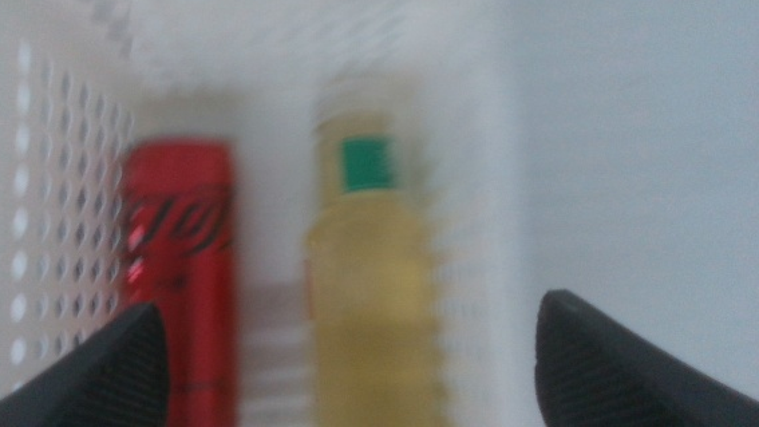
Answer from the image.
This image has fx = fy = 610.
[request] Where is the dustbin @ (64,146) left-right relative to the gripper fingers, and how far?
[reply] About 116 mm to the left.
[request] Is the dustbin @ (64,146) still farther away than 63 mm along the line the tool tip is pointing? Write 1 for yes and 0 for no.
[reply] 1
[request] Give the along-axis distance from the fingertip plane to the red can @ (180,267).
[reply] 131 mm ahead.
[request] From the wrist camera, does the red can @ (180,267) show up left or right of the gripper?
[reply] Left.
